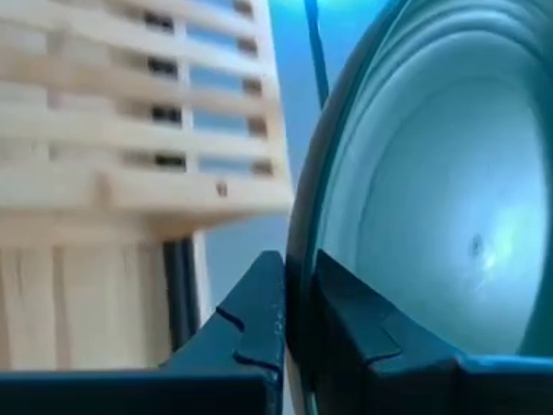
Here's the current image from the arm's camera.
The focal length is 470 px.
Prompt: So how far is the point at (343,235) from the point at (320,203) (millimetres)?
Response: 38 mm

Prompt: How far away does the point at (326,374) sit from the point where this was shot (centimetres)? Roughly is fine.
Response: 8 cm

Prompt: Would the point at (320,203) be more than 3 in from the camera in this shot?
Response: yes

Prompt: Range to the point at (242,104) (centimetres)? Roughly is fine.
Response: 29 cm

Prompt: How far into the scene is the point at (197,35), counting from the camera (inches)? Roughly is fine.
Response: 11 in

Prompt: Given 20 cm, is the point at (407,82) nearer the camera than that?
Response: yes

